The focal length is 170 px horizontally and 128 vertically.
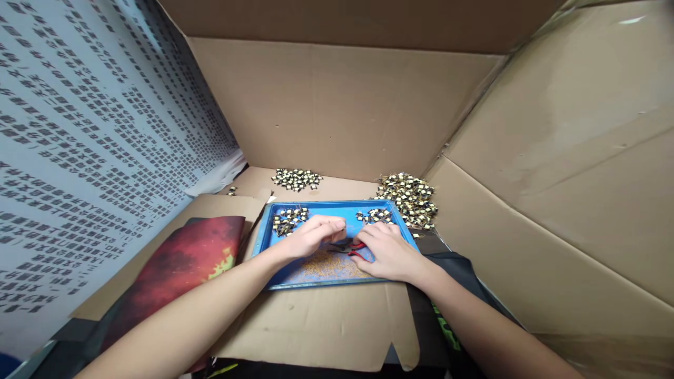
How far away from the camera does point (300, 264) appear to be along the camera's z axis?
333mm

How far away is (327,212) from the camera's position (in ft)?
1.47

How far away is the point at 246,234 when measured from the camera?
0.38 m

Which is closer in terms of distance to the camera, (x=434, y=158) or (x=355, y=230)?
(x=355, y=230)

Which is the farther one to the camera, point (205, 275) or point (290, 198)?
point (290, 198)

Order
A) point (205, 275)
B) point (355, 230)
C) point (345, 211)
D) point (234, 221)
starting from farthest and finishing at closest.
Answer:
point (345, 211) → point (355, 230) → point (234, 221) → point (205, 275)

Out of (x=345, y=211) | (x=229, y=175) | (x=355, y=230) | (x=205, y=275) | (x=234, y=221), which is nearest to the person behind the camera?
(x=205, y=275)

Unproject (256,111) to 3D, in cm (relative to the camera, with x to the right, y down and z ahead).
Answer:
(-19.9, -26.7, 42.6)

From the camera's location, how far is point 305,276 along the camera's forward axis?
317mm

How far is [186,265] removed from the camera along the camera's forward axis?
295 mm

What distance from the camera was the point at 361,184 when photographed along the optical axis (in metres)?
0.55

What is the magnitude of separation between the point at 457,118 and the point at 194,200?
2.256ft

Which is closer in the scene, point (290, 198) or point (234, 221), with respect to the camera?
point (234, 221)

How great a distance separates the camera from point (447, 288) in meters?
0.26

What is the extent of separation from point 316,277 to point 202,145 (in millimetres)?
538

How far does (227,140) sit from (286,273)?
0.57 metres

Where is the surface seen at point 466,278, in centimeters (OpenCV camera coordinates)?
(26.9, 24.0, 34.3)

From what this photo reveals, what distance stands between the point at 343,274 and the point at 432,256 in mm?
201

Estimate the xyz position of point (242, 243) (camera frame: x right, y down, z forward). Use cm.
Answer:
(-20.0, 15.3, 36.4)

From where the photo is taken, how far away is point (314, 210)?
17.57 inches

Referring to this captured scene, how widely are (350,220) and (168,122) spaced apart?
510 millimetres

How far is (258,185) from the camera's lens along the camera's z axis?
0.52 m

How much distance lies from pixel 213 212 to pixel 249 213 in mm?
89
